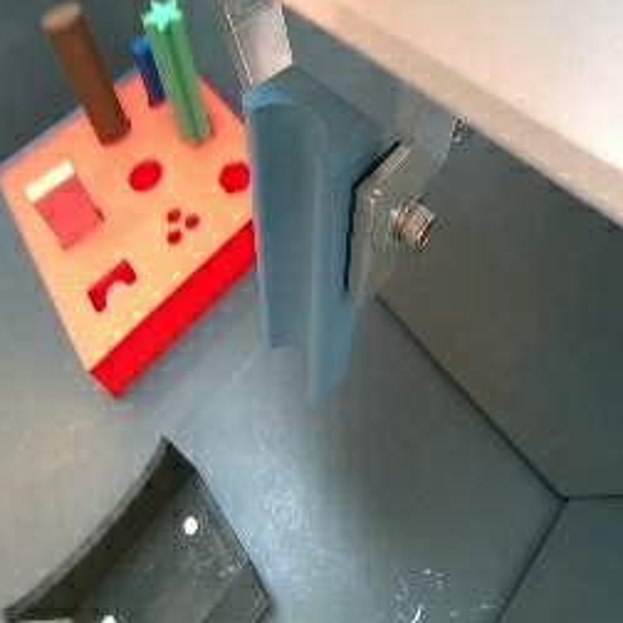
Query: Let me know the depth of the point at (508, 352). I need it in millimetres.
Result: Roughly 317mm.
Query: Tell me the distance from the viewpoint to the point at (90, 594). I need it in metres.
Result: Somewhere near 0.289m.
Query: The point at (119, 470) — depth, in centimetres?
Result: It's roughly 33.4cm from the lens.
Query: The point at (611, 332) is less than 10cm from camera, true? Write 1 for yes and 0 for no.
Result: 0
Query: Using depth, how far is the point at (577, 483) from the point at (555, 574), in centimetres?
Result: Roughly 5.6cm.
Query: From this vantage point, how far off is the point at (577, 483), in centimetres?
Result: About 29.7cm from the camera.
